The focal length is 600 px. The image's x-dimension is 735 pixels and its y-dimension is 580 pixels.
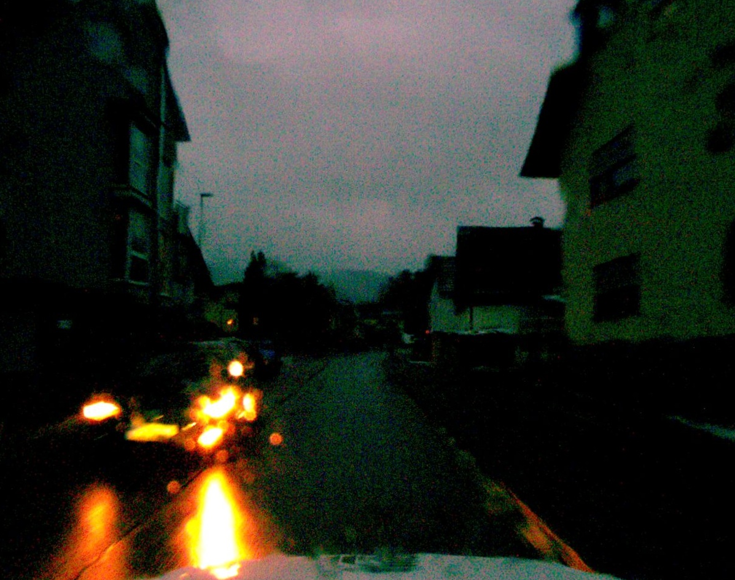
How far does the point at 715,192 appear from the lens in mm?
10732

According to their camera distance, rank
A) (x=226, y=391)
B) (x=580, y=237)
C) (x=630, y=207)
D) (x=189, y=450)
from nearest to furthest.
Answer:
(x=189, y=450) < (x=226, y=391) < (x=630, y=207) < (x=580, y=237)

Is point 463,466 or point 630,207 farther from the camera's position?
point 630,207

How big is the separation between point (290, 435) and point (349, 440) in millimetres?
1033

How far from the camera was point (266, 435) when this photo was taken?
8.71 metres

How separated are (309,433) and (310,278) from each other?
58113 millimetres

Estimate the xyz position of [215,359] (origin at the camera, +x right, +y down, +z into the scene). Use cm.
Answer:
(-239, 108, 920)

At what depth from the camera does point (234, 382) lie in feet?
26.3

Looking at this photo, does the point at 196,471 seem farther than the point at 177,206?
No

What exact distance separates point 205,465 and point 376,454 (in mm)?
2074

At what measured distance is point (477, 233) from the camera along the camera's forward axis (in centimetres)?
4236

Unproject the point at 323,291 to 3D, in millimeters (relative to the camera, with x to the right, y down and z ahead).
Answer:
(-5075, 246, 67082)

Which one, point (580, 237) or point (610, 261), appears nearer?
point (610, 261)

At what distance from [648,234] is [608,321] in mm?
2423

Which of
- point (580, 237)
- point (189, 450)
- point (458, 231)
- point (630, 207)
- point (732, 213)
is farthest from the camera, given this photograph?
point (458, 231)

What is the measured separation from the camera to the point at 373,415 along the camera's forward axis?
10.9 meters

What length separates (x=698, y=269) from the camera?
11113 mm

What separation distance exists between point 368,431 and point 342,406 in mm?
3058

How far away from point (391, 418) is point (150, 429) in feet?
15.3

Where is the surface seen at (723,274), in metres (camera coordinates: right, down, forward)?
(6.15, -0.24, 10.46)

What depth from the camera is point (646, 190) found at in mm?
12845

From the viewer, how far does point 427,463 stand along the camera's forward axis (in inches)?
268

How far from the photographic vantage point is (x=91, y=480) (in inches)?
249
